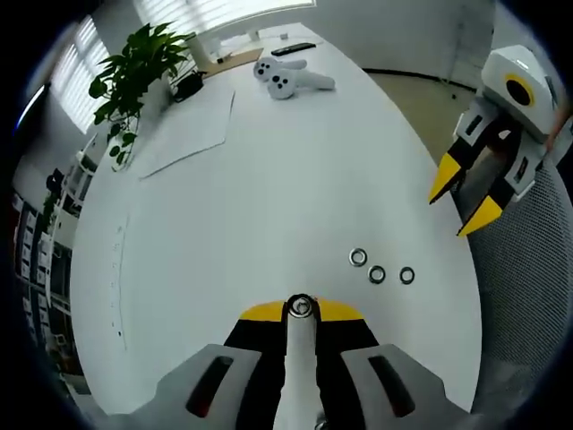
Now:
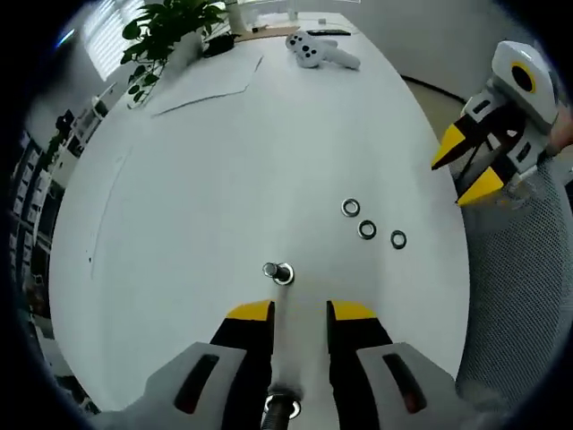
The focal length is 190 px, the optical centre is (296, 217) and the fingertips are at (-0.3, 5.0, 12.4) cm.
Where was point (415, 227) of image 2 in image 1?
[422, 259]
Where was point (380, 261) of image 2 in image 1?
[392, 300]
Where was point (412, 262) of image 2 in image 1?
[423, 294]
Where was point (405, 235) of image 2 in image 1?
[412, 270]
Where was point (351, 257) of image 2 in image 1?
[365, 302]
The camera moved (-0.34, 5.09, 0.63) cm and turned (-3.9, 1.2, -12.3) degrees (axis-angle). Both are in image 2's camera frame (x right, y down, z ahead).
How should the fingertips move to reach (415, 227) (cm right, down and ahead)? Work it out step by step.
In image 1: (422, 259)
Lens distortion: too large to triangulate
Depth ≈ 17.4 cm
Right of the camera ≈ 12.8 cm
Down from the camera ≈ 1.0 cm
Offset = (right, down, depth) - fingertips = (12.8, 1.0, 17.4) - (-0.3, 5.0, 12.4) = (13.1, -4.0, 5.0) cm
Would closing now pinch that exact spot? no
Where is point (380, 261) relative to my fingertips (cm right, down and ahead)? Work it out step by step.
In image 1: (392, 300)
Lens distortion: too large to triangulate
Depth ≈ 16.5 cm
Right of the camera ≈ 8.0 cm
Down from the camera ≈ 4.2 cm
Offset = (right, down, depth) - fingertips = (8.0, 4.2, 16.5) - (-0.3, 5.0, 12.4) = (8.3, -0.8, 4.1) cm
Would closing now pinch that exact spot? no
